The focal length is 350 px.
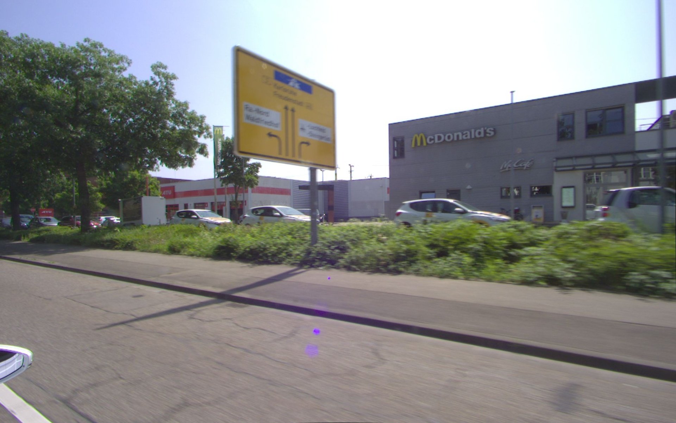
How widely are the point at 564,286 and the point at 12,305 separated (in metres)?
10.2

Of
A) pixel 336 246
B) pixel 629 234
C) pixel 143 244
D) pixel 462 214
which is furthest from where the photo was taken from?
pixel 143 244

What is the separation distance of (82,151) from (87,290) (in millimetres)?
15636

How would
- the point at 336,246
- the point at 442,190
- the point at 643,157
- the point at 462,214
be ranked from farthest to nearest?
the point at 442,190 → the point at 643,157 → the point at 462,214 → the point at 336,246

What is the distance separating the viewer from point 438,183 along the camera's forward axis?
25.6 metres

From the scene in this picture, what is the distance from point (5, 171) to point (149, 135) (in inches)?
450

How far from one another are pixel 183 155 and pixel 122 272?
53.3 ft

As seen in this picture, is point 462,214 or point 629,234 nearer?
point 629,234

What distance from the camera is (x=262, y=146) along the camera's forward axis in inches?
316

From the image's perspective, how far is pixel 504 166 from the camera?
23.0m

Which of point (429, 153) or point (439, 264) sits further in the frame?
point (429, 153)

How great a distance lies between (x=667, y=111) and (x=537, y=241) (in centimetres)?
388

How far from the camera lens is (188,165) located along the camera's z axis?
85.4 ft

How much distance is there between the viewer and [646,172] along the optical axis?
20364 millimetres

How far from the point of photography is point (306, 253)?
999 centimetres

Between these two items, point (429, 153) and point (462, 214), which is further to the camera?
point (429, 153)

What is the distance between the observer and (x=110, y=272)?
960 cm

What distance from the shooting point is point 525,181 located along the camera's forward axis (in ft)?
73.8

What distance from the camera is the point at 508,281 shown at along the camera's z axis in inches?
266

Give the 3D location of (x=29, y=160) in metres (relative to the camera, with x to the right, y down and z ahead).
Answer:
(-19.71, -3.53, 22.05)

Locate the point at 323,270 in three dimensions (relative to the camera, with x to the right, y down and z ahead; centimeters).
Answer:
(-38, 128, 883)

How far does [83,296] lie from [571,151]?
24601 millimetres

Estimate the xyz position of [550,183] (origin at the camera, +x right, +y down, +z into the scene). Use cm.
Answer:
(1333, -210, 2169)
